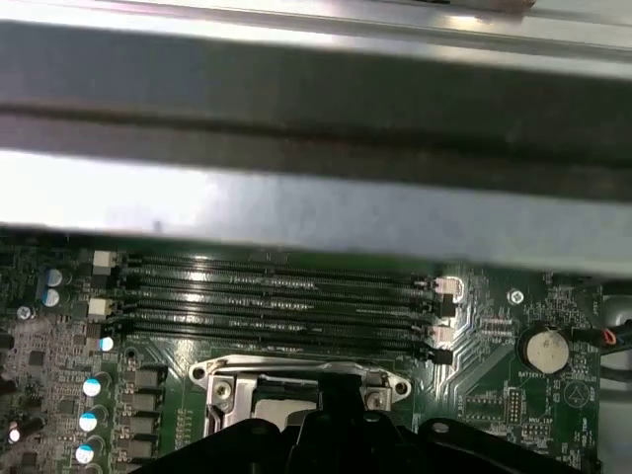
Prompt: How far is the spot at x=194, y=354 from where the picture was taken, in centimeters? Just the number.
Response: 18.0

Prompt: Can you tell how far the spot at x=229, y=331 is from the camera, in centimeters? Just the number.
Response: 18.0

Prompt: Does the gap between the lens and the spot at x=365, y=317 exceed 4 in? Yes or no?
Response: yes

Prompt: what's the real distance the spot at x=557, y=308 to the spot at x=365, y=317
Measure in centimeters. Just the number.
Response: 9.3

